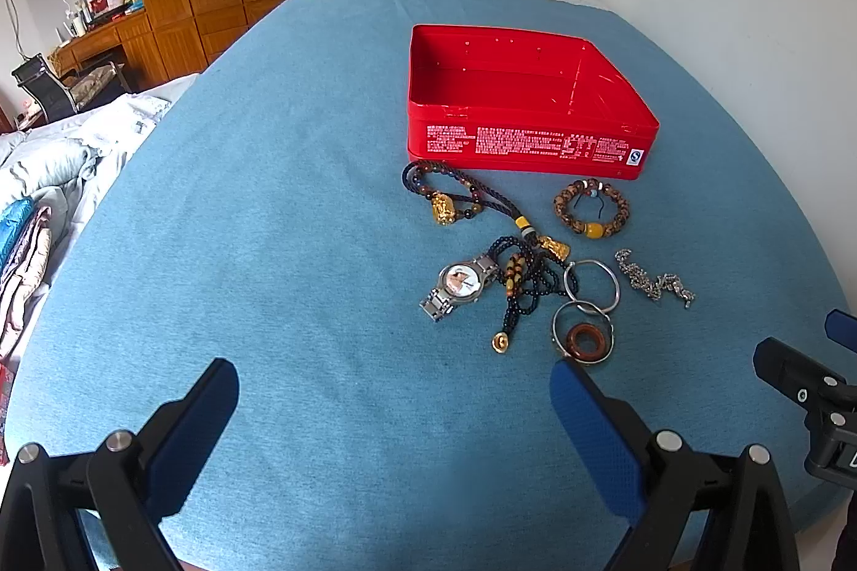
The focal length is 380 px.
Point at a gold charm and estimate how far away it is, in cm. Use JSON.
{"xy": [442, 208], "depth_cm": 29.7}
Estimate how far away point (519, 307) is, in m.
0.246
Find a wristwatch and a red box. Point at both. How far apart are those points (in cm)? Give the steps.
Wristwatch: at (463, 280), depth ≈ 24.7 cm
Red box: at (494, 97), depth ≈ 42.2 cm
Gap in the image plane ≈ 22.5 cm
Depth gap = 42.2 - 24.7 = 17.5 cm
Distance = √(gap in the image plane² + depth gap²) = √(22.5² + 17.5²) = 28.5 cm
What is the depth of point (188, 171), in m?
0.368
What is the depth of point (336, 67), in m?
0.490
